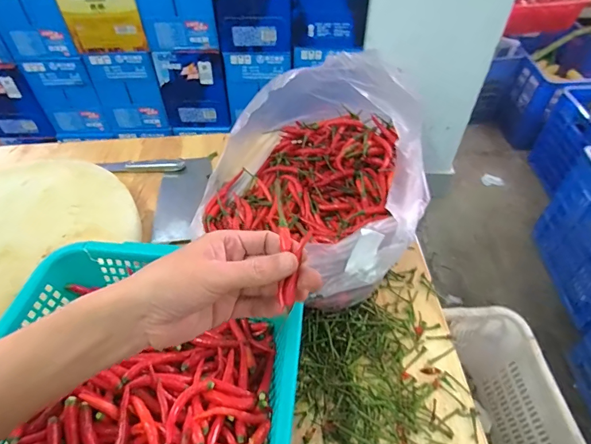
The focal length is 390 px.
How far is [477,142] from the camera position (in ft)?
6.553

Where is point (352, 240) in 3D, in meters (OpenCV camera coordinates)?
(0.064, 0.021, 0.443)

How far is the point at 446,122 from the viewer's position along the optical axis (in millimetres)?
1463

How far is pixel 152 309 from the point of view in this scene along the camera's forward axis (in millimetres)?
274

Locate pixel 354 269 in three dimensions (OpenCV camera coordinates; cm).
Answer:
(6.8, 5.5, 44.7)

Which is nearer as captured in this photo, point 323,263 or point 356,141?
point 323,263

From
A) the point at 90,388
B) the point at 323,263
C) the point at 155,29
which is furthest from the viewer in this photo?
the point at 155,29

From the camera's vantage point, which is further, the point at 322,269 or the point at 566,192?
the point at 566,192

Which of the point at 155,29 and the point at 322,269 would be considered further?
the point at 155,29

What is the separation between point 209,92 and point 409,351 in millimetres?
1177

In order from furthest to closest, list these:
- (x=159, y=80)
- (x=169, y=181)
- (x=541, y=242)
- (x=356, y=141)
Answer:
(x=541, y=242), (x=159, y=80), (x=169, y=181), (x=356, y=141)

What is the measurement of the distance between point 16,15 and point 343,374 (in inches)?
56.32

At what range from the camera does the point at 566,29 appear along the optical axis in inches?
77.90

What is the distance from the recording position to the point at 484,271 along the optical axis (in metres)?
1.565

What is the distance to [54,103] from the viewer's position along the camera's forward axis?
1.394 m

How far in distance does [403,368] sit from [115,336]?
1.082 feet

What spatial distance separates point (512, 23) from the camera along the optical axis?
6.570 feet

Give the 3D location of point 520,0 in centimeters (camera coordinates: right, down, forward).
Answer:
(112.2, -110.6, 198.1)

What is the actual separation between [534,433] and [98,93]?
166.9 cm

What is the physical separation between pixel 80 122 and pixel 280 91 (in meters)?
1.231

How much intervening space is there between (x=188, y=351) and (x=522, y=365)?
3.071 feet

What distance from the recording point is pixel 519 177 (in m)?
1.812

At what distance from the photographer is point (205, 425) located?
339mm
